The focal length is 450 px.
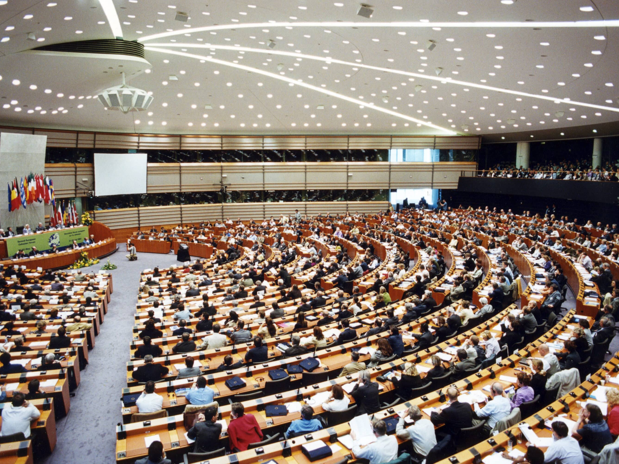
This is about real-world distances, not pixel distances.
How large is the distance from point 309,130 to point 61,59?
66.2 feet

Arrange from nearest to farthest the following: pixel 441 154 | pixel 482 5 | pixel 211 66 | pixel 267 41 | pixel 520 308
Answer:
pixel 482 5, pixel 520 308, pixel 267 41, pixel 211 66, pixel 441 154

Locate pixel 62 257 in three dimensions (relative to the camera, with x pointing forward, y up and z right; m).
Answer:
(19.99, -1.16, -11.08)

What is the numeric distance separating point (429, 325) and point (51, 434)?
271 inches

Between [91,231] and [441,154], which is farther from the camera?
[441,154]

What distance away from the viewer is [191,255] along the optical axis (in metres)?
24.5

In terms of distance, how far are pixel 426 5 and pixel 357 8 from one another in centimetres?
190

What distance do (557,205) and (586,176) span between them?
456 cm

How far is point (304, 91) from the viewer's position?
23.0m

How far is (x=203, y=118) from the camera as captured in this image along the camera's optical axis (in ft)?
93.0

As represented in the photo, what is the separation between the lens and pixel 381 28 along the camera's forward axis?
12453mm

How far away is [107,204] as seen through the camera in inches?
1144

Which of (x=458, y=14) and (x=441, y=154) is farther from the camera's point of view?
(x=441, y=154)

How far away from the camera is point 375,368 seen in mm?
7012

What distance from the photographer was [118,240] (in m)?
28.9

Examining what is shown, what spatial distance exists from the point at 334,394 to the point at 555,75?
42.8 feet

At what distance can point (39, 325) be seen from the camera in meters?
9.66

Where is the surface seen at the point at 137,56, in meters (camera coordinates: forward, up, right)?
(17.34, 6.83, -6.68)

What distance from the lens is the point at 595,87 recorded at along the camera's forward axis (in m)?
14.8

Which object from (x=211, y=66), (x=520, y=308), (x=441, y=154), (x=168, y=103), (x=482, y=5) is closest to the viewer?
(x=482, y=5)

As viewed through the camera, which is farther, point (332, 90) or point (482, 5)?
point (332, 90)

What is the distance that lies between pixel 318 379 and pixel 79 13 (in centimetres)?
1193

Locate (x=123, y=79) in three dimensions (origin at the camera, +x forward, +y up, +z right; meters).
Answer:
(18.94, 6.48, -7.92)
